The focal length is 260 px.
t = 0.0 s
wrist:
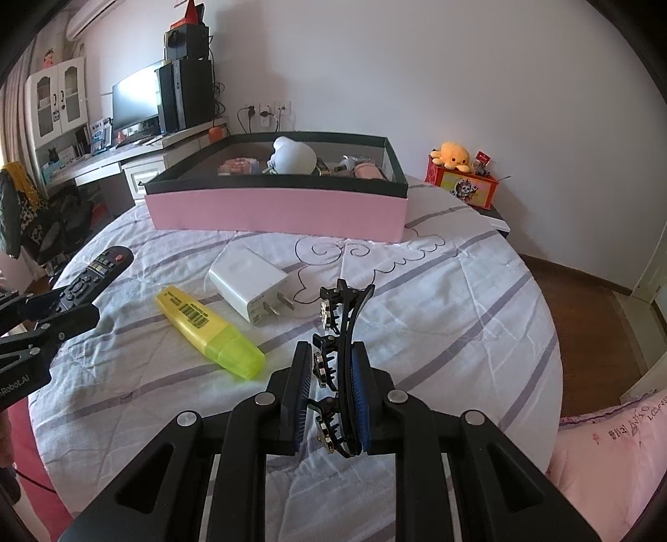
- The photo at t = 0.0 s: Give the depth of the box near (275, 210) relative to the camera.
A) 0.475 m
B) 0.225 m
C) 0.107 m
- B
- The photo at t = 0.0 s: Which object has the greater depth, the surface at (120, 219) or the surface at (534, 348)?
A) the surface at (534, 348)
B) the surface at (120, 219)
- B
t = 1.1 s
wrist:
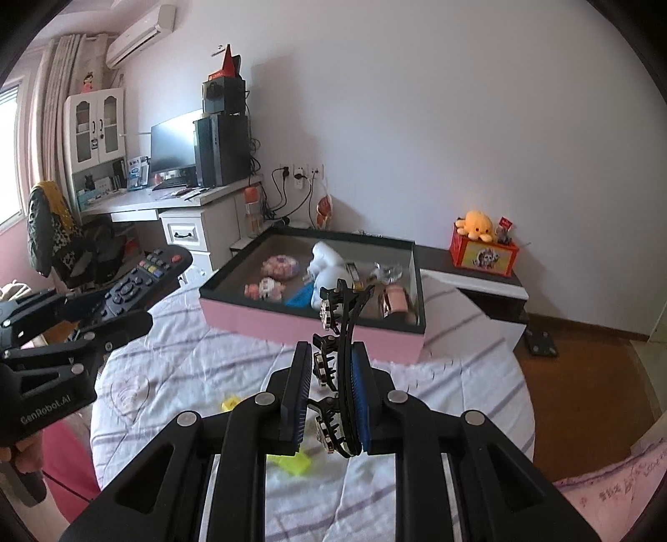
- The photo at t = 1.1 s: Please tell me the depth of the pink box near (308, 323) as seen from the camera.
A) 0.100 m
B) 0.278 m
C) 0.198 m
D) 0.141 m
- B
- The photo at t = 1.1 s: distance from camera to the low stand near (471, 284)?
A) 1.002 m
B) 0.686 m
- A
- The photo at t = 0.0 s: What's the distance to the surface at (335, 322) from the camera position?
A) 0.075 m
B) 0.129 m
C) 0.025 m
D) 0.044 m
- B
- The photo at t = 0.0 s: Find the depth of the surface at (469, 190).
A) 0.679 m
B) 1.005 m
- B
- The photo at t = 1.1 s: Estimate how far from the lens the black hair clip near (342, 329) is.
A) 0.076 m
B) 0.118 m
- B
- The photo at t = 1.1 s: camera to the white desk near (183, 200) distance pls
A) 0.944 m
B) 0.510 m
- A
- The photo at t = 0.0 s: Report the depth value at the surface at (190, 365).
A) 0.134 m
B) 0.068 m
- A
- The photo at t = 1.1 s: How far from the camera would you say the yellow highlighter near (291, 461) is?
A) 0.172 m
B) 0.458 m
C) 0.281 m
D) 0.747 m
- A
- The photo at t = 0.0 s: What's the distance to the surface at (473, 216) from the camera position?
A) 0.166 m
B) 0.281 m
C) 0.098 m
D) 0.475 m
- B
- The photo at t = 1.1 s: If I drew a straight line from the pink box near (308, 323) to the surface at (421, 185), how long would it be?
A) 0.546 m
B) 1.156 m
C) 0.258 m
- B
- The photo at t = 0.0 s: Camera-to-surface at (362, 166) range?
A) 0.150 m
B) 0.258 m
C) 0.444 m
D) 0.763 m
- B
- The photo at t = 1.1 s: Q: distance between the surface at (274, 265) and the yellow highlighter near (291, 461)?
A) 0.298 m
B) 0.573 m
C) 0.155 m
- A
